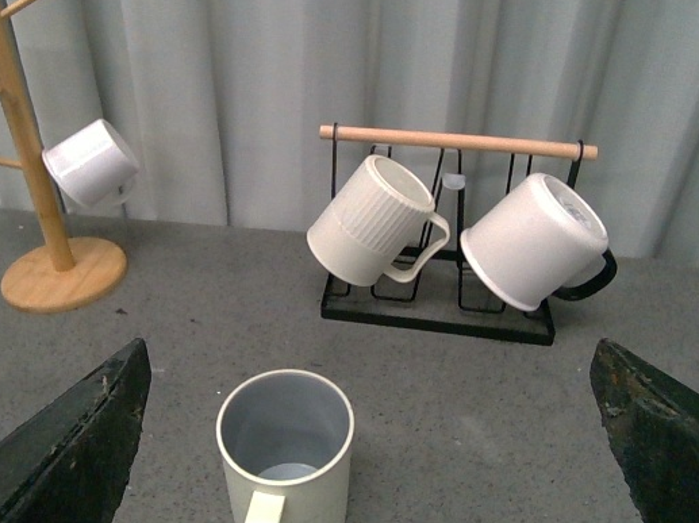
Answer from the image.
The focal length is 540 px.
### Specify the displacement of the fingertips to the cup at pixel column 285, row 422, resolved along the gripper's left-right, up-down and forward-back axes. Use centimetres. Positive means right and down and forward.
-3.0, +23.6, +18.5

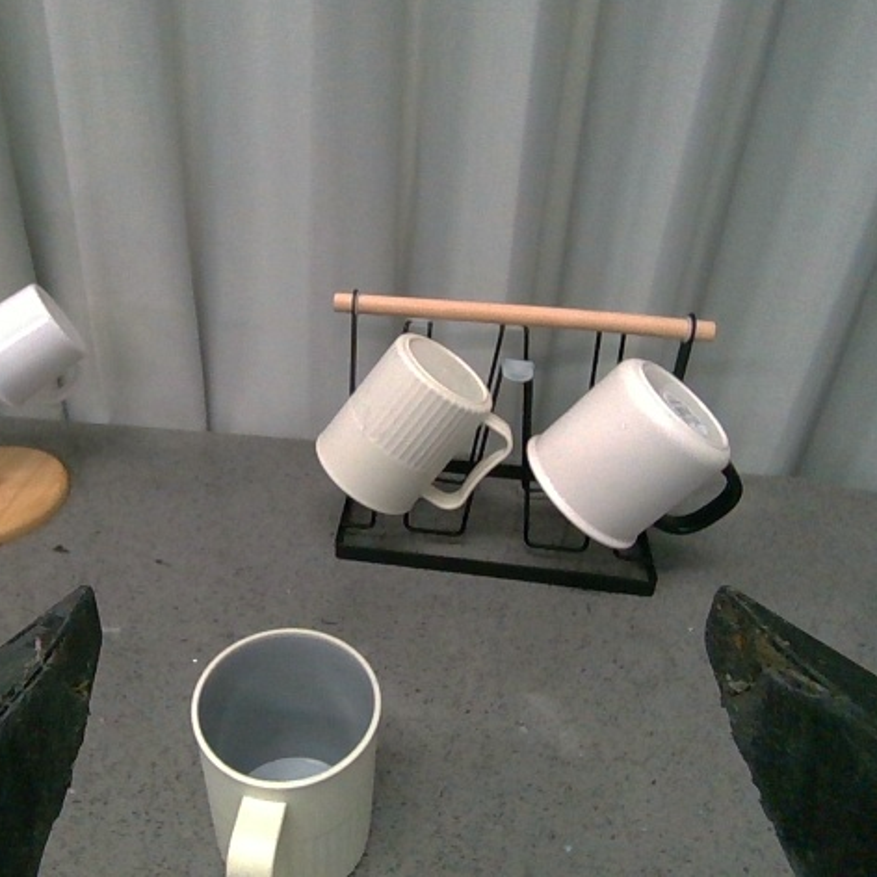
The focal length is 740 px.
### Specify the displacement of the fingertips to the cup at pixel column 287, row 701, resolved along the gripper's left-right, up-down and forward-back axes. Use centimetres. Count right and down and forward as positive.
-3.0, +23.5, +18.4

